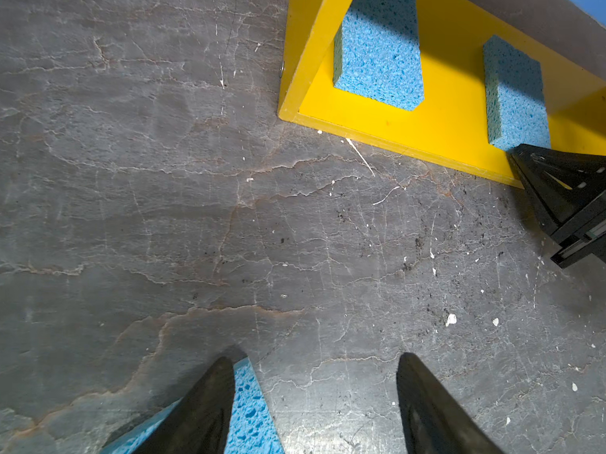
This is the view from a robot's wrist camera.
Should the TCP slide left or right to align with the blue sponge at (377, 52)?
My answer: right.
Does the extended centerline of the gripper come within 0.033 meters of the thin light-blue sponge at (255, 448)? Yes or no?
no
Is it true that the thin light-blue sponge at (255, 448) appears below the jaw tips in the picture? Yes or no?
Yes.
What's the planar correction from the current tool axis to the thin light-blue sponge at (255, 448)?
You'd move 3.3 centimeters left and 7.4 centimeters down.
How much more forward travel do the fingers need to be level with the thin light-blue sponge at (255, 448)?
1.3 centimeters or so.
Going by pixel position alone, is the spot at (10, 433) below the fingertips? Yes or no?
Yes.
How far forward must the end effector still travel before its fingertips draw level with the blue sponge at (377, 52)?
Approx. 18.6 centimeters.
